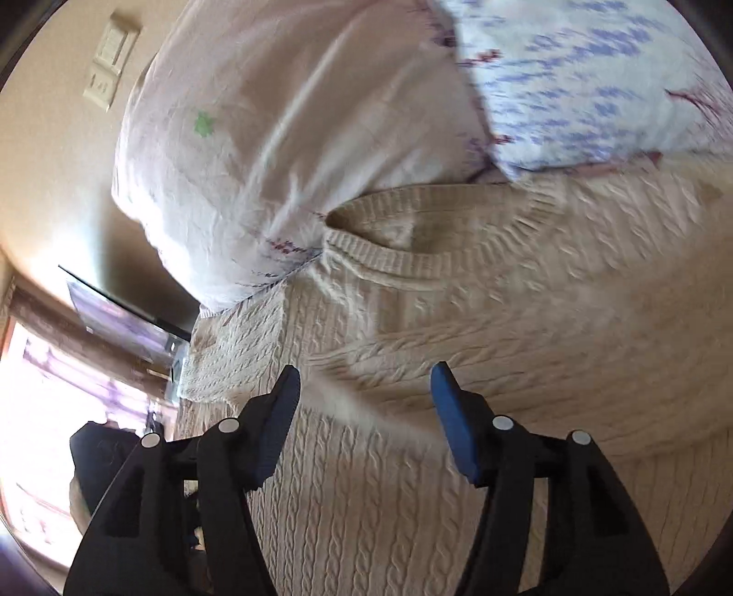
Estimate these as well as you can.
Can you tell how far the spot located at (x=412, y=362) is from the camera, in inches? 7.5 inches
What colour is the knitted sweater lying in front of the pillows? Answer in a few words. Beige or light tan
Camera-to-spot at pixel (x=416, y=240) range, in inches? 9.1 inches
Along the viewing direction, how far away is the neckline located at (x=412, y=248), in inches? 9.1 inches
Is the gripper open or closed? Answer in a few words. It is open
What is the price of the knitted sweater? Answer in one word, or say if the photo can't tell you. Unknown
